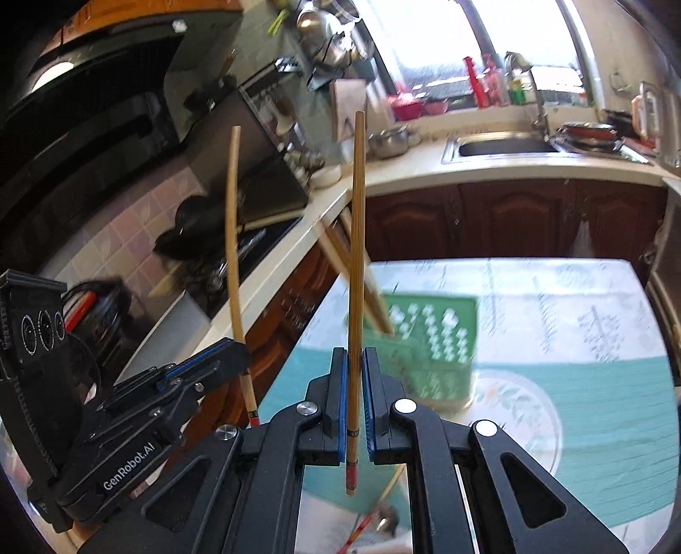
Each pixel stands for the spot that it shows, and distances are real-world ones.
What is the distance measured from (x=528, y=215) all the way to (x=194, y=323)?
116.7 cm

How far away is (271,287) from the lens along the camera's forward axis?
669 mm

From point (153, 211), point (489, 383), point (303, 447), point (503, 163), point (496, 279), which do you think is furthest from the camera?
point (153, 211)

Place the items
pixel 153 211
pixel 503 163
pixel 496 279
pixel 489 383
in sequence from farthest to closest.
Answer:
1. pixel 153 211
2. pixel 503 163
3. pixel 496 279
4. pixel 489 383

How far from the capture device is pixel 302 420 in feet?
0.235

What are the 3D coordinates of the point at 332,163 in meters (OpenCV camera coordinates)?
(-0.092, -0.684, 1.284)

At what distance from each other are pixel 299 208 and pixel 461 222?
26.43 inches

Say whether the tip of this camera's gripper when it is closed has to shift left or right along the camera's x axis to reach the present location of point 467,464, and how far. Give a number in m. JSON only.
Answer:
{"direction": "right", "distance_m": 0.034}

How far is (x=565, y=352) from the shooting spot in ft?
1.111

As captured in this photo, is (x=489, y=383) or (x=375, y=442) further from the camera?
(x=489, y=383)

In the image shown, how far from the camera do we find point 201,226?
0.788m

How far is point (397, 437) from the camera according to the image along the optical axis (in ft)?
0.226

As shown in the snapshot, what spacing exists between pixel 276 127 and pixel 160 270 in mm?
977

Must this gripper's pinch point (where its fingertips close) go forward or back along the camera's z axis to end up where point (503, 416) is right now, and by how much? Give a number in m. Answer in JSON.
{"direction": "forward", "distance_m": 0.191}

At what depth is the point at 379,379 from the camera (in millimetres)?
98

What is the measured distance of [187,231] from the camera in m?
0.763

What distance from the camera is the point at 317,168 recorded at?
129.5 centimetres

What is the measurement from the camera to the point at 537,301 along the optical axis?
0.441 meters

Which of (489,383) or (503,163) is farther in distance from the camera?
(503,163)

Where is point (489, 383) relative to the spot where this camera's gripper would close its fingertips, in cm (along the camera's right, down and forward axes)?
(23.1, 11.8, 24.4)

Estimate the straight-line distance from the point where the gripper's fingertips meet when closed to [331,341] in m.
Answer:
0.456

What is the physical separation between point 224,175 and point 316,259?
2.476ft

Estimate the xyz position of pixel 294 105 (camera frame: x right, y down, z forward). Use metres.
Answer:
(-0.301, -1.003, 1.136)

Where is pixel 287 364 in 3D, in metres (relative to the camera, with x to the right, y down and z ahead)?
(-0.142, 0.168, 0.569)

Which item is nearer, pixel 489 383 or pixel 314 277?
pixel 489 383

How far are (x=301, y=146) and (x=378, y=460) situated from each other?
1.463 metres

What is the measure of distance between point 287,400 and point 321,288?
1.307 ft
